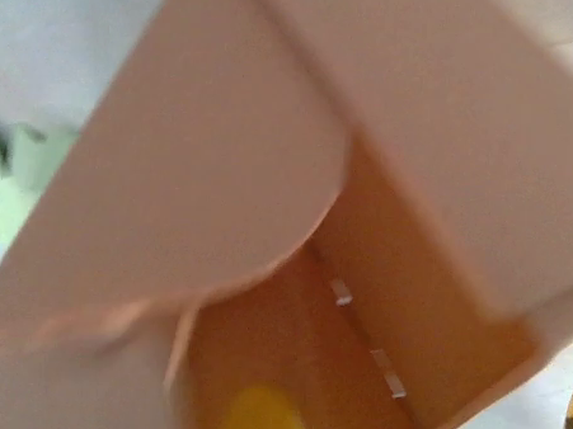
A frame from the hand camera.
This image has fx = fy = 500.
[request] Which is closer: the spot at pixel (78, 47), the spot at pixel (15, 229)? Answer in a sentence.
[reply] The spot at pixel (78, 47) sits closer.
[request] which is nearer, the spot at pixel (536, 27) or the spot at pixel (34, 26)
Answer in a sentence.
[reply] I'd say the spot at pixel (536, 27).
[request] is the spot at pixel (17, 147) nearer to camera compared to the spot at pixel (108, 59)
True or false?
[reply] false
